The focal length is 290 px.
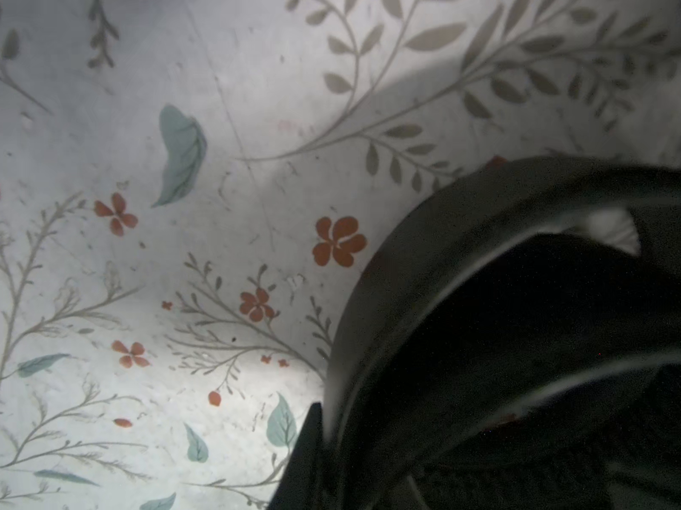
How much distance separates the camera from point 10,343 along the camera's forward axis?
11.4cm

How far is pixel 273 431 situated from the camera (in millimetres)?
125

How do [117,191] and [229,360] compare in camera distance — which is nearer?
[117,191]

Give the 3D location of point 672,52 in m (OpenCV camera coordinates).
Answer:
(0.074, -0.042, 0.063)

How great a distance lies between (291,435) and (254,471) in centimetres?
3.3

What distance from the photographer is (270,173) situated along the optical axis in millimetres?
80

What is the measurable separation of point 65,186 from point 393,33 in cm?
10.0

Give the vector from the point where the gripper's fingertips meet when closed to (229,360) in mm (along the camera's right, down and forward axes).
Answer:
(-43, -13, 14)

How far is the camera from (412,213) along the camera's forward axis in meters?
0.081

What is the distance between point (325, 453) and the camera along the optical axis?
7.2 cm

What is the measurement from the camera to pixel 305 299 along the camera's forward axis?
9.6 cm

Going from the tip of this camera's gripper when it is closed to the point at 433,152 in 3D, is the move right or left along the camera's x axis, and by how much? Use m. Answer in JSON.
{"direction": "right", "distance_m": 0.023}

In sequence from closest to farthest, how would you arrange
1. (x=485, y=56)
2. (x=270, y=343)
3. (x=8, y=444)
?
(x=485, y=56), (x=270, y=343), (x=8, y=444)

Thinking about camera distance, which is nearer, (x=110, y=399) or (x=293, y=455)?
(x=293, y=455)

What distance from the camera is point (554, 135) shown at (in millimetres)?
71

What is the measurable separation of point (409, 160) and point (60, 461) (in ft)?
0.698

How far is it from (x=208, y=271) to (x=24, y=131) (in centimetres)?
5.9

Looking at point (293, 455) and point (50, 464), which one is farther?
point (50, 464)

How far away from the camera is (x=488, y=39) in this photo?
6.4 centimetres

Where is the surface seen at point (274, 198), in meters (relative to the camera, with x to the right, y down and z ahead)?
(-0.019, -0.015, 0.082)

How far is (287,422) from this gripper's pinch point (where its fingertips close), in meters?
0.039

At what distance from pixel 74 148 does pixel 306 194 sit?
0.066m

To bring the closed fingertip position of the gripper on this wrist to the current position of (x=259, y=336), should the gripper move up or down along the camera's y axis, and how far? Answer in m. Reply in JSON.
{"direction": "up", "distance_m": 0.023}

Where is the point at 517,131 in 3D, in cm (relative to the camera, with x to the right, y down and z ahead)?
(4.4, -2.9, 7.1)

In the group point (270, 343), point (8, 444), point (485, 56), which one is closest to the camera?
point (485, 56)

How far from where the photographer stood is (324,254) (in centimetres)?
8.9
